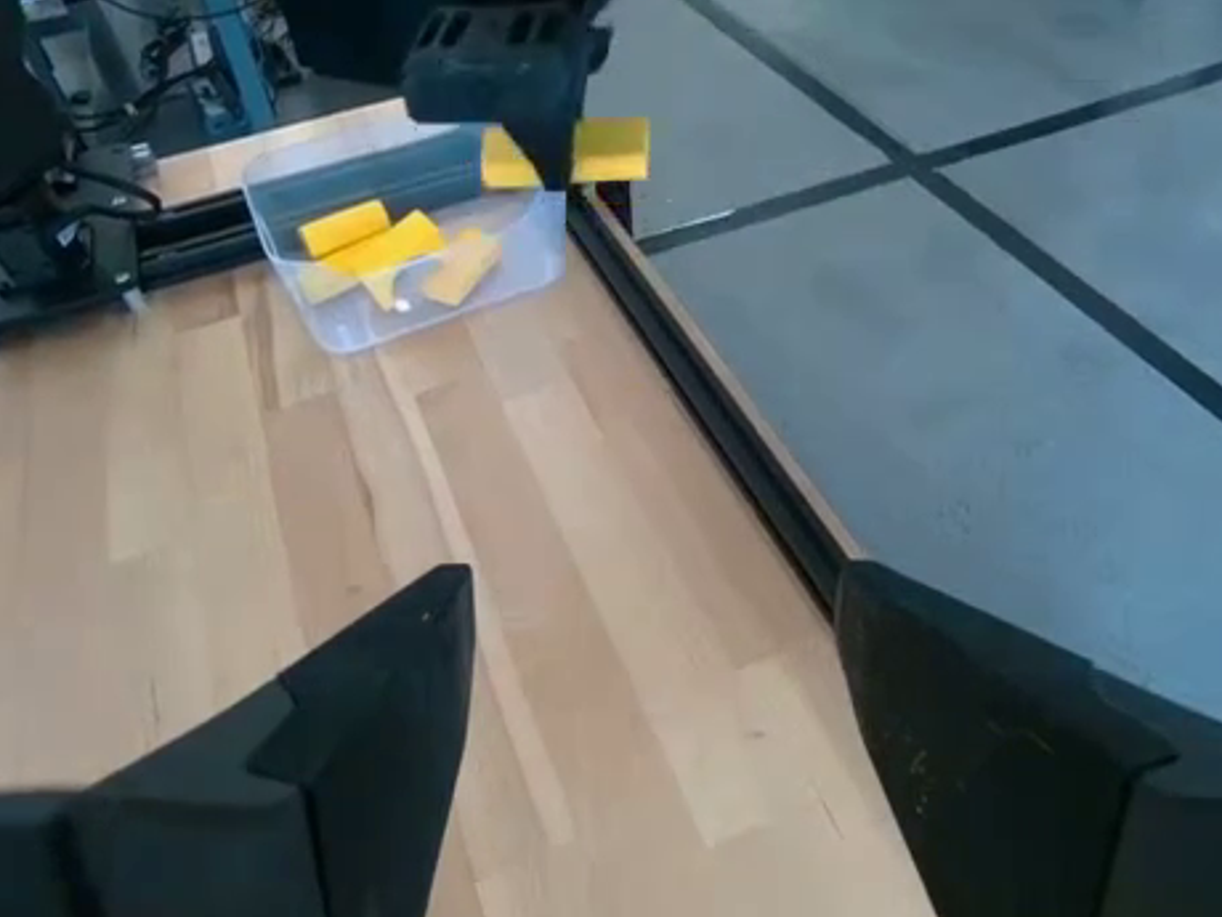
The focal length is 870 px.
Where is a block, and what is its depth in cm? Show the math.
Location: (471, 256)
Opposite edges: (440, 301), (487, 234)
Size in pixels = √((487 − 440)² + (301 − 234)²) = 82 px
Physical size ≈ 5.4 cm
Distance from the camera = focal length × physical size ÷ size in pixels = 870 × 5.4 ÷ 82 = 57.3 cm
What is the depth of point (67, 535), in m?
0.49
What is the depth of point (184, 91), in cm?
209.0
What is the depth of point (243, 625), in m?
0.45
